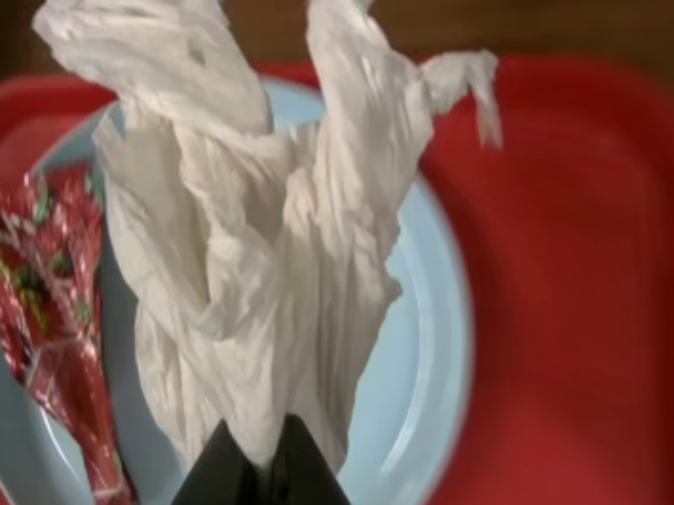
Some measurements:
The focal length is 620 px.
Which one is deeper in the image, the point at [268, 380] or the point at [623, 466]?
Answer:
Between the point at [623, 466] and the point at [268, 380], the object deeper in the scene is the point at [623, 466].
Which one is deeper in the image, the point at [422, 388] or the point at [297, 50]?
Answer:
Between the point at [297, 50] and the point at [422, 388], the object deeper in the scene is the point at [297, 50].
Which one is deeper in the image, the point at [143, 232] or the point at [536, 128]?
Answer:
Between the point at [536, 128] and the point at [143, 232], the object deeper in the scene is the point at [536, 128].
From the camera, how far is the point at [16, 401] in cm? A rough figure will do.
Answer:
From the viewpoint of this photo, the point at [16, 401] is 22cm away.
